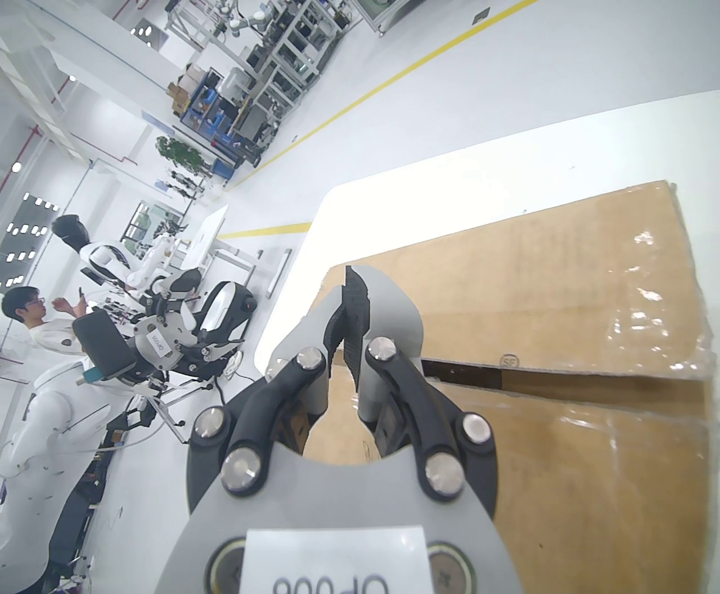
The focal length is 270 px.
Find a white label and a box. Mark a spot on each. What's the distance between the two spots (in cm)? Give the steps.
White label: at (158, 343), depth ≈ 34.8 cm
Box: at (568, 320), depth ≈ 14.1 cm
Difference in the image plane ≈ 38.1 cm
Depth difference = 34.8 - 14.1 = 20.7 cm
Straight-line distance = √(difference in the image plane² + depth difference²) = √(38.1² + 20.7²) = 43.4 cm
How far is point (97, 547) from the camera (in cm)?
299.4
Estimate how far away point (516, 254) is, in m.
0.179
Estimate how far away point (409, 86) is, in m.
2.053
